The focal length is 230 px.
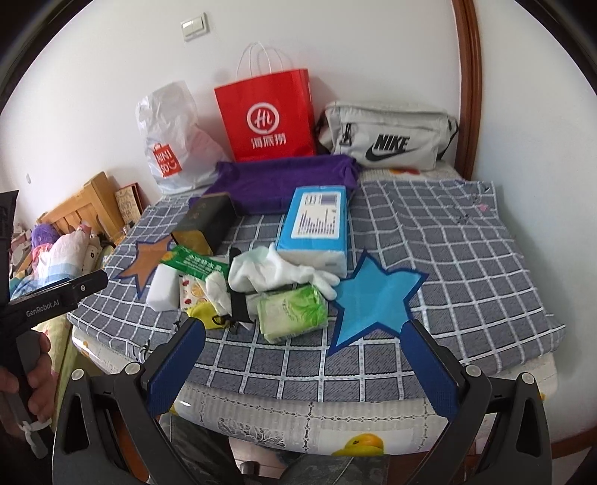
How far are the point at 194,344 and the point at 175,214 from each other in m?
0.536

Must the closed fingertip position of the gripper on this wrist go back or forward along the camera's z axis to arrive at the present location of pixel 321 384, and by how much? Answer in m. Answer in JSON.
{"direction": "forward", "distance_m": 0.083}

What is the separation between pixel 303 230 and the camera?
310 mm

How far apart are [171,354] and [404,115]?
0.625 m

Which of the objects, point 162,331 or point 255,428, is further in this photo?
point 162,331

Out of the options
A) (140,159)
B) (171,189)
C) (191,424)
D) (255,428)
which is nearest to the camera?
(255,428)

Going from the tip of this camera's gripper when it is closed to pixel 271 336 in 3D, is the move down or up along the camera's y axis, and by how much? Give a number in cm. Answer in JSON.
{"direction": "down", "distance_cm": 5.6}

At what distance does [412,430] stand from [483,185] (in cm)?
56.7

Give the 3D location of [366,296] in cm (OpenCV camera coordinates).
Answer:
(8.1, 5.5, 28.4)

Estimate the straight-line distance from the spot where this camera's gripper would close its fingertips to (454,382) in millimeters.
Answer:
88

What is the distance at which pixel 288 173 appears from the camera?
569mm

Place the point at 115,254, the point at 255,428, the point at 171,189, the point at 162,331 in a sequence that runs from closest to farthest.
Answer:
the point at 255,428 → the point at 162,331 → the point at 115,254 → the point at 171,189

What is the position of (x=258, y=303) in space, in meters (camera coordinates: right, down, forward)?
(-0.054, 0.060, 0.271)

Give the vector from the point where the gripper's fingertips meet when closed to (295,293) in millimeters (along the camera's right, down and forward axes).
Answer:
(-10, 10, 143)

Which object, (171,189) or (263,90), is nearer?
(263,90)

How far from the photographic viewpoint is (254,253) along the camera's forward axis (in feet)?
1.101

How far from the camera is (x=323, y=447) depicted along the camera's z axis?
17.0cm

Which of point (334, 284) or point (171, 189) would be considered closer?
point (334, 284)

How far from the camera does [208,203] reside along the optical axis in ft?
1.320

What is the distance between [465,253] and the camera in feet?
1.012

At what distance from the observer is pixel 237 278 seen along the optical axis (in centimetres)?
27.6

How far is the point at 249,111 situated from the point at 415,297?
1.808ft

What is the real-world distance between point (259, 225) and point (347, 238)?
16.9 centimetres

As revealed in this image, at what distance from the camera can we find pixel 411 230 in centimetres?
35.2

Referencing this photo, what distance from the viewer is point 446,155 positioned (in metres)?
0.615

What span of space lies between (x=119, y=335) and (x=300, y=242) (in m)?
0.344

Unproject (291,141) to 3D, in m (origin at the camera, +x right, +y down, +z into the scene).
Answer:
(-0.029, -0.292, 0.545)
